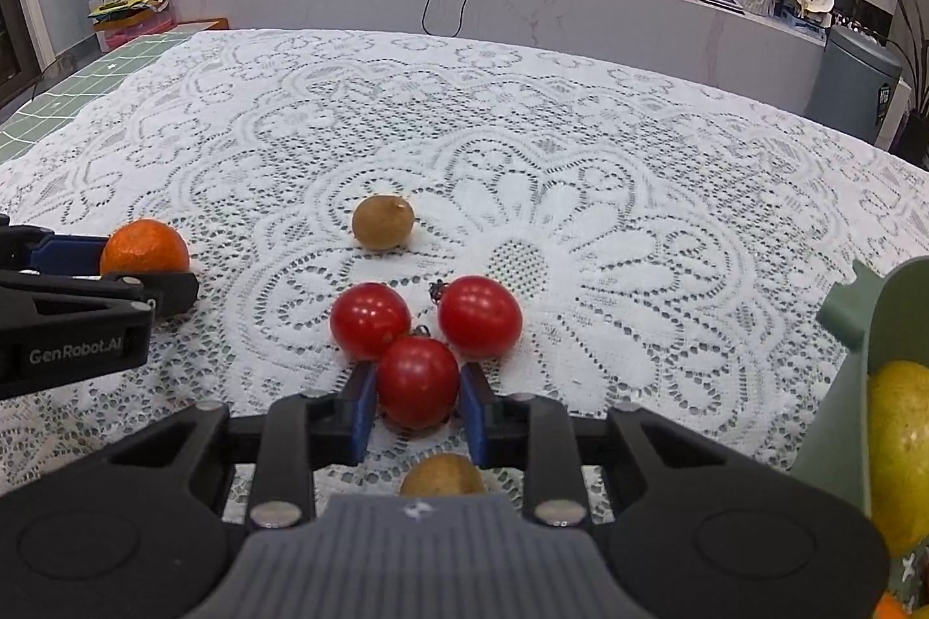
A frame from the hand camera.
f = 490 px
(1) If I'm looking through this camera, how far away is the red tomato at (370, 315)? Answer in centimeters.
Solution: Close to 17.1 cm.
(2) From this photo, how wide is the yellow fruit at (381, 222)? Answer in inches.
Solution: Best guess: 1.1 in.
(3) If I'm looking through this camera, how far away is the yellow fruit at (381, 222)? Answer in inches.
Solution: Its depth is about 8.5 in.
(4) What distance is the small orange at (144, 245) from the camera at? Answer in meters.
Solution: Close to 0.187 m.
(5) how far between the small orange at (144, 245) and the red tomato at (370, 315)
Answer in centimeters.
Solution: Roughly 10.6 cm.
